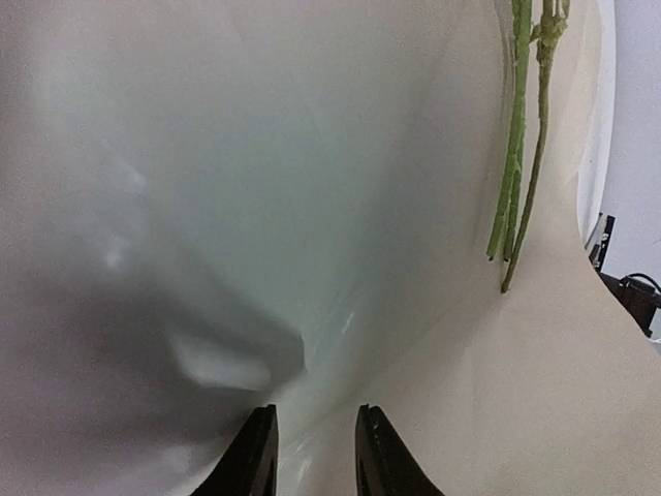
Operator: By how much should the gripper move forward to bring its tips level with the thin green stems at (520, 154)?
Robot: 10.5 cm
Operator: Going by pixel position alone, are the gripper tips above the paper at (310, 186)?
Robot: No
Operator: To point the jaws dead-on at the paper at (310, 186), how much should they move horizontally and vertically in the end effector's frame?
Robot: 0.3 cm to the left and 6.3 cm up
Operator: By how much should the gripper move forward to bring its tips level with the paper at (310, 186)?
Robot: 1.9 cm
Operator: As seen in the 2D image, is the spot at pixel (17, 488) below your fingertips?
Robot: Yes
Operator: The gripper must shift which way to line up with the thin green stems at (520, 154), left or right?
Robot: Right
